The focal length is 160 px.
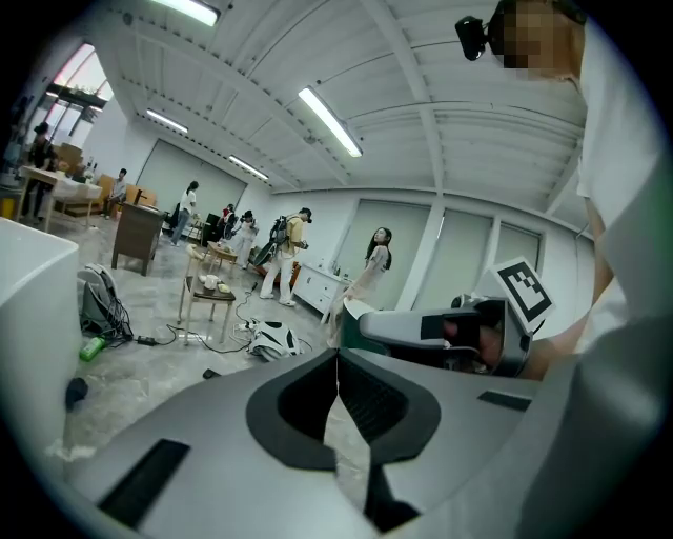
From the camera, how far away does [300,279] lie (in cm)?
304.5

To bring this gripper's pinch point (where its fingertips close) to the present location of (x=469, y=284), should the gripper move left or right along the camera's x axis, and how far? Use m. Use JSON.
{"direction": "right", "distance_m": 1.973}

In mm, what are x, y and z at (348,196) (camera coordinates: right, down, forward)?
(283, -1752, 3514)

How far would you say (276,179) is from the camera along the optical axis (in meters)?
4.519

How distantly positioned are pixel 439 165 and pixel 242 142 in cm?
425.5

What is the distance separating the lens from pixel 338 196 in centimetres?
369.1

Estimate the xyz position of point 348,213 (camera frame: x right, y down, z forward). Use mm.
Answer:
(268, -1285, 3398)

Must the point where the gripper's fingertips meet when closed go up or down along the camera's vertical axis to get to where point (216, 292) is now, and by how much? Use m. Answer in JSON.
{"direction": "down", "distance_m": 0.106}

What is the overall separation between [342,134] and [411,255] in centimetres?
214.0

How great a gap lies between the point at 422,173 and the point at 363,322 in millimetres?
3062

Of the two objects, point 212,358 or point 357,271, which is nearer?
point 212,358

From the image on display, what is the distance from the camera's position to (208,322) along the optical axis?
123.0 cm

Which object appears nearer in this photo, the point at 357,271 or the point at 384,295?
the point at 384,295

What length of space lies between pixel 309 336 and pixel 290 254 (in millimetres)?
1326

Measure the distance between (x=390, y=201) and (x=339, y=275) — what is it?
72.41 inches

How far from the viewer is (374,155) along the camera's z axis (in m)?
2.315

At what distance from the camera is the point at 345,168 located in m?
3.012

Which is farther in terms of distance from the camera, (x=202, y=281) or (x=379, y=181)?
(x=379, y=181)

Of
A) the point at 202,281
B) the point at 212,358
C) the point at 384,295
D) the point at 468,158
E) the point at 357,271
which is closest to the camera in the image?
the point at 212,358

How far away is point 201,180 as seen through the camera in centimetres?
368.0

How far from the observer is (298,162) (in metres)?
3.381

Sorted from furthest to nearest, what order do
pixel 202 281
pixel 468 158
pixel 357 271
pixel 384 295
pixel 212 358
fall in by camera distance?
pixel 357 271 → pixel 384 295 → pixel 468 158 → pixel 202 281 → pixel 212 358

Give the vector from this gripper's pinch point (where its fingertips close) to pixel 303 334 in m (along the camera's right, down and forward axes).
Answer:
(-0.427, 0.747, 1.805)

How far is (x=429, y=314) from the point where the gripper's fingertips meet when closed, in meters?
0.071

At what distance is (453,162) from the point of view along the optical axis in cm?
171.4

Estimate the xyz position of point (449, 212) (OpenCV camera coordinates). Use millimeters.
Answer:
(1937, -1013, 2304)

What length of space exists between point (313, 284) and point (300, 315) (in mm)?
601
